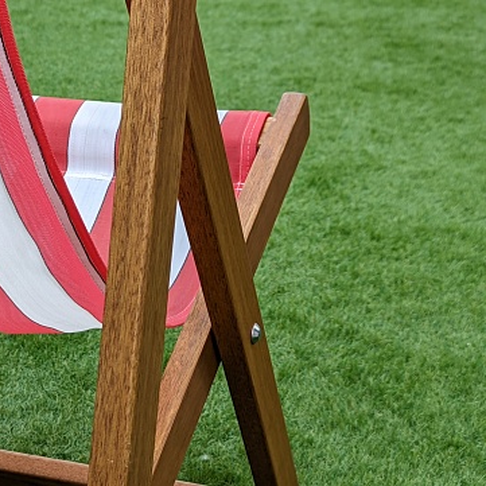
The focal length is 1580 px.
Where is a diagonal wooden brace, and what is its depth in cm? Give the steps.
Position in the image: (198, 327)
Opposite edges: (152, 481), (300, 96)
Size in the image = sqrt((300 - 152)^2 + (481 - 96)^2) = 412 px
Real size: about 46.0 cm
Depth = focal length * real size / size in the image = 1580 * 46.0 / 412 = 176.4 cm
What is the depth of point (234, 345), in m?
1.749
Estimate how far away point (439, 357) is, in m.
2.588
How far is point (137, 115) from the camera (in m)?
1.466
